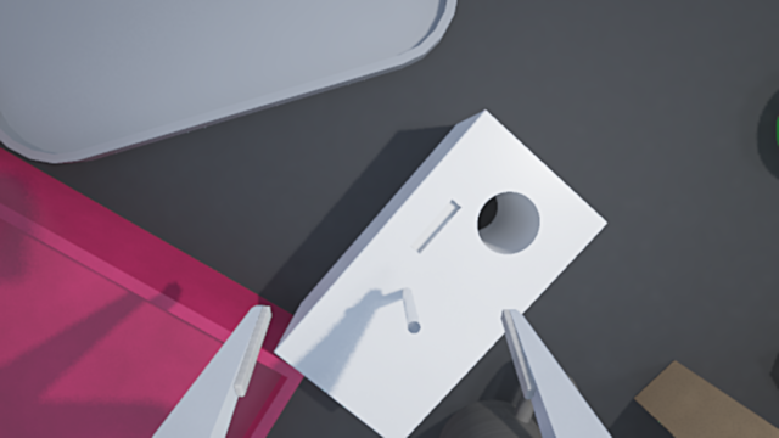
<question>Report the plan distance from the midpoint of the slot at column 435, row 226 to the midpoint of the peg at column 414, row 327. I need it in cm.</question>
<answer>About 3.3 cm</answer>
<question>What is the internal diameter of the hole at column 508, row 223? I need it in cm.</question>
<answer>About 2.9 cm</answer>
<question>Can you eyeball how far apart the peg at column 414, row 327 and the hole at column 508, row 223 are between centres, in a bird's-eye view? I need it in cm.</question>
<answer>About 5.6 cm</answer>
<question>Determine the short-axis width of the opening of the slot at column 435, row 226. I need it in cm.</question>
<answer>About 0.6 cm</answer>
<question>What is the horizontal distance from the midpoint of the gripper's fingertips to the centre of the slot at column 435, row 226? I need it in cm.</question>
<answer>About 2.9 cm</answer>
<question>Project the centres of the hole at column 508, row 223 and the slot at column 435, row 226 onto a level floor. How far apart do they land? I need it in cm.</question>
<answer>About 3.3 cm</answer>
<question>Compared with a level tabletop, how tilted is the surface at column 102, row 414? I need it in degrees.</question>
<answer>About 0°</answer>
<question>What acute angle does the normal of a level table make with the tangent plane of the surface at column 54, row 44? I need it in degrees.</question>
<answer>About 90°</answer>
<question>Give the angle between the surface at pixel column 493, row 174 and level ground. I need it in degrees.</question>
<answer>About 0°</answer>
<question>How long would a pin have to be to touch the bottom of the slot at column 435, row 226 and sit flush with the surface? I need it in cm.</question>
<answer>About 0.5 cm</answer>
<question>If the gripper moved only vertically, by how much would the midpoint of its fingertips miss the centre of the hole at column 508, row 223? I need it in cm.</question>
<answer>About 6.0 cm</answer>
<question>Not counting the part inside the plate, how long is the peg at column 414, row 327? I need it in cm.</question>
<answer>About 4.0 cm</answer>
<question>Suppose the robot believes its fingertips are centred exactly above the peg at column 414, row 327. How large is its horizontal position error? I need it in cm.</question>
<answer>About 1.8 cm</answer>
